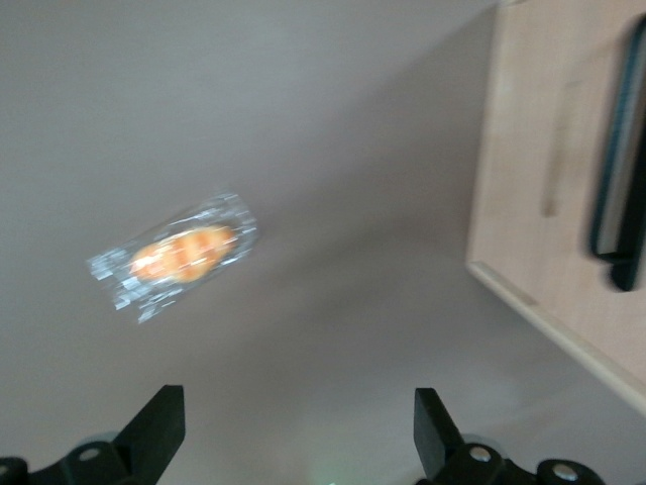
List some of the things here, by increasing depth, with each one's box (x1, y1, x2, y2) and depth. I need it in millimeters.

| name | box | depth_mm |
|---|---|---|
| light wooden cabinet | [468, 0, 646, 413] | 365 |
| plastic wrapped bread | [88, 193, 256, 322] | 510 |

